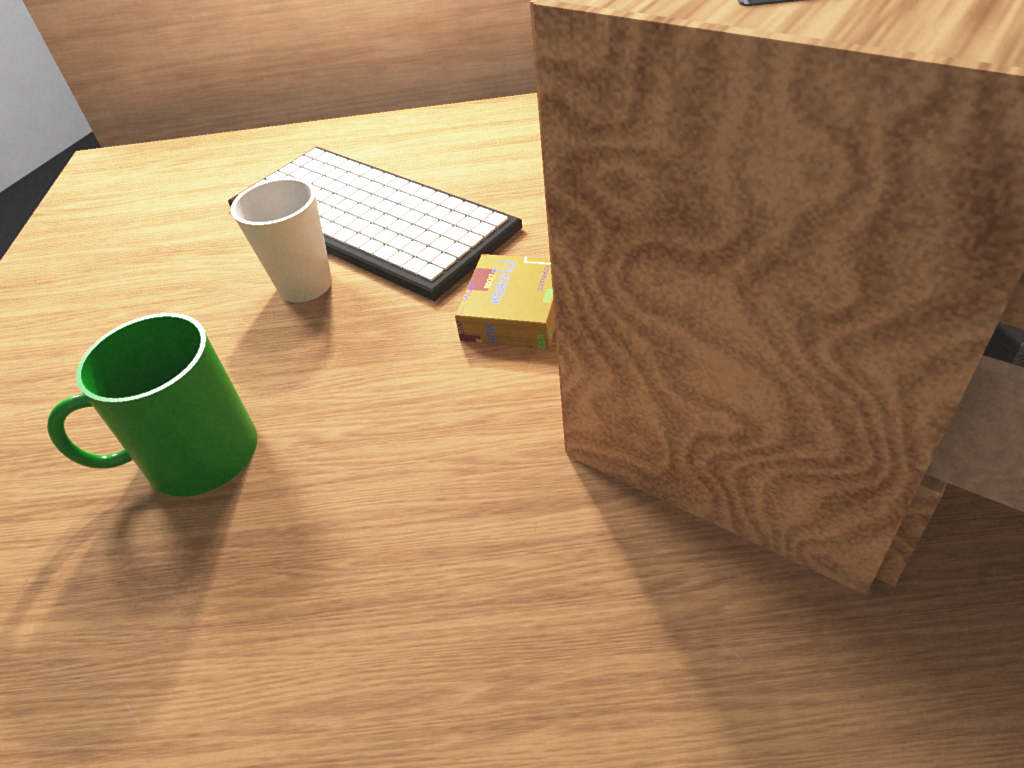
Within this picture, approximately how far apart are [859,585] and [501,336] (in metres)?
0.317

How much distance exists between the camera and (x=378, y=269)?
696mm

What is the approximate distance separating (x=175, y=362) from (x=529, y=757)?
37.4 cm

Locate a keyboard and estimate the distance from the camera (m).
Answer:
(397,222), 0.736 m

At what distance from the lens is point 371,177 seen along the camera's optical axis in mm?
801

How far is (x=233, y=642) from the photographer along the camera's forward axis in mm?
461

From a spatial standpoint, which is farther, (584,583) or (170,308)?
(170,308)

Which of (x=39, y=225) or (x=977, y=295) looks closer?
(x=977, y=295)

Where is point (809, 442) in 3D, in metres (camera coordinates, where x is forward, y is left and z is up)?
(0.388, -0.154, -0.030)

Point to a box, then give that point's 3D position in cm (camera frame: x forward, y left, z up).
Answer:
(508, 303), at (61.5, 0.3, 6.6)

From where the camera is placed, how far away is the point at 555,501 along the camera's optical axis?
510mm

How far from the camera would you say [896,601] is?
0.437m

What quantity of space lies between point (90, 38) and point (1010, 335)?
104.5cm

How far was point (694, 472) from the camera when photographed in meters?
0.462

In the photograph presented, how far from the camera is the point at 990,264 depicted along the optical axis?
0.276 meters

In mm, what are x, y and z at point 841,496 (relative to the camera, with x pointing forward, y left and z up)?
(400, -176, -60)

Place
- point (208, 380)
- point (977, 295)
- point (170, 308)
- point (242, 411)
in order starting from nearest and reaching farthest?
point (977, 295) < point (208, 380) < point (242, 411) < point (170, 308)

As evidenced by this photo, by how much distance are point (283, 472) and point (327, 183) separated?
0.376m

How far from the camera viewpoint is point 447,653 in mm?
443
